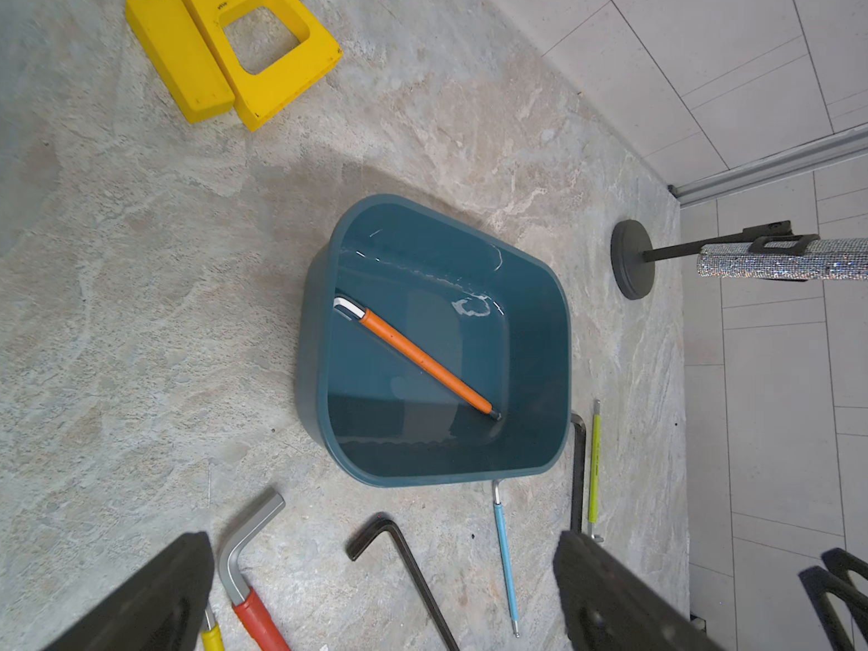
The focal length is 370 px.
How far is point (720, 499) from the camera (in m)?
0.617
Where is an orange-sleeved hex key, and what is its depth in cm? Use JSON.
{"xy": [365, 316], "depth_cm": 26.7}
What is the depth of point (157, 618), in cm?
7.1
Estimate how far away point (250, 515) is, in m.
0.223
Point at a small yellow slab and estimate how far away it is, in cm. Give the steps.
Pixel: (161, 22)
Edge pixels: (155, 67), (203, 39)
Span in pixels = sqrt((203 - 155)**2 + (67 - 39)**2) = 56 px
Real span ~ 3.2 cm
Distance = focal length * real span / span in pixels = 370 * 3.2 / 56 = 21.1 cm
